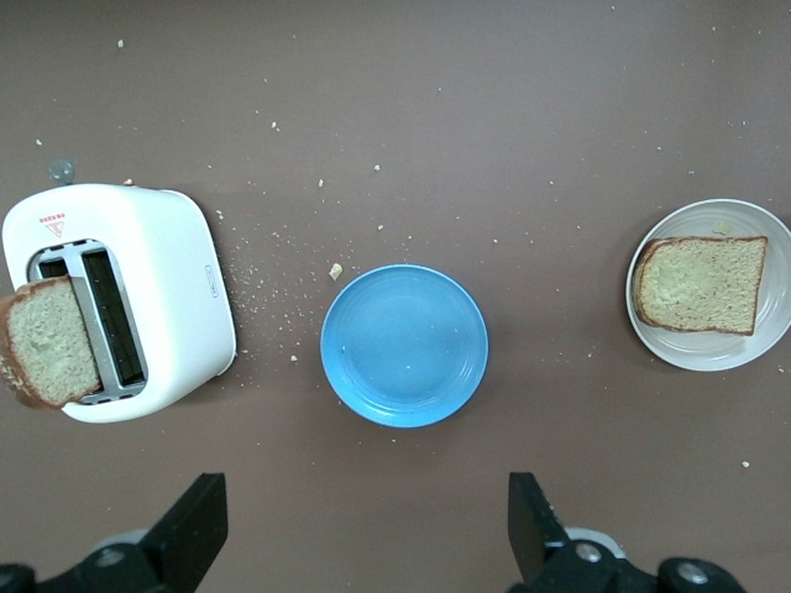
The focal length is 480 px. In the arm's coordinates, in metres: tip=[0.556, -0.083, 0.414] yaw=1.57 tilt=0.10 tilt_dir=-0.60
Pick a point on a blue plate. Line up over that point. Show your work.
Blue plate: pixel (404, 342)
Going straight down, the gripper lands at: (411, 294)
Offset right in the image ≈ -0.009 m
Offset up in the image ≈ -0.060 m
Image right, in the arm's axes = (cos(yaw), sin(yaw)) = (cos(1.57), sin(1.57)) = (0.001, 1.000)
Image up, in the arm's axes = (-sin(yaw), cos(yaw)) = (-1.000, 0.001)
Move = offset right × image right + offset up × image up = -0.009 × (0.001, 1.000) + (-0.060) × (-1.000, 0.001) = (0.060, -0.009) m
Goal = tip + move = (0.556, -0.083) + (0.060, -0.009) = (0.616, -0.092) m
Distance to move = √(0.060² + (-0.009)²) = 0.061 m
Lined up already (within 0.02 m)? 0.061 ≥ 0.02, so no
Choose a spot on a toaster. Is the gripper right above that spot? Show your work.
Toaster: pixel (136, 252)
Going straight down, the gripper lands at: (411, 294)
Offset right in the image ≈ -0.239 m
Offset up in the image ≈ 0.064 m
Image right, in the arm's axes = (cos(yaw), sin(yaw)) = (cos(1.57), sin(1.57)) = (0.001, 1.000)
Image up, in the arm's axes = (-sin(yaw), cos(yaw)) = (-1.000, 0.001)
Move = offset right × image right + offset up × image up = -0.239 × (0.001, 1.000) + 0.064 × (-1.000, 0.001) = (-0.064, -0.239) m
Goal = tip + move = (0.556, -0.083) + (-0.064, -0.239) = (0.492, -0.322) m
Distance to move = √((-0.064)² + (-0.239)²) = 0.247 m
Lined up (within 0.02 m)? 0.247 ≥ 0.02, so no
